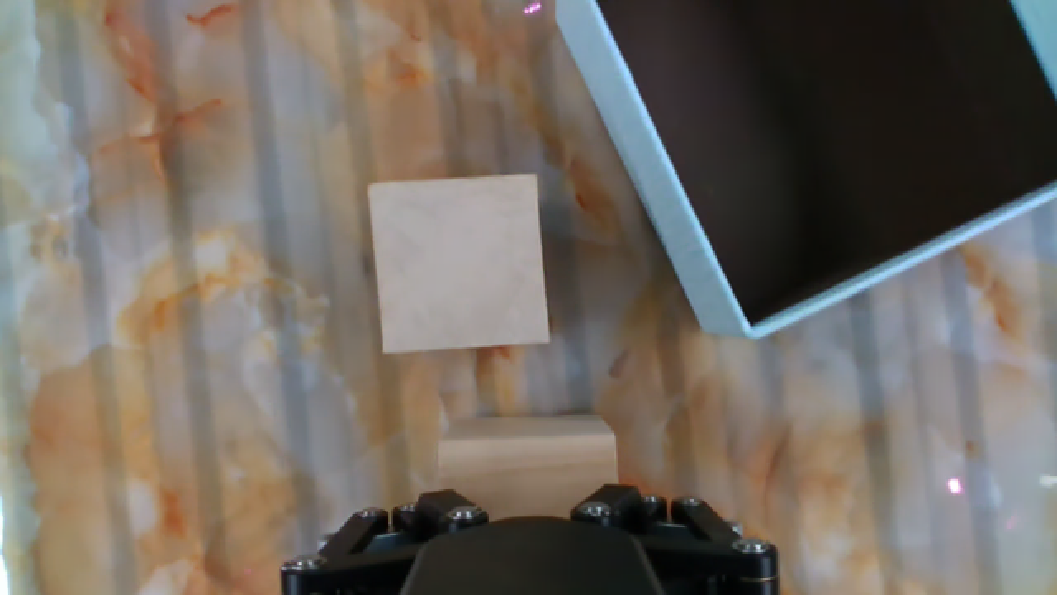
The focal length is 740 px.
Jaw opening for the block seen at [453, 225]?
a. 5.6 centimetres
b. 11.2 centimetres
a
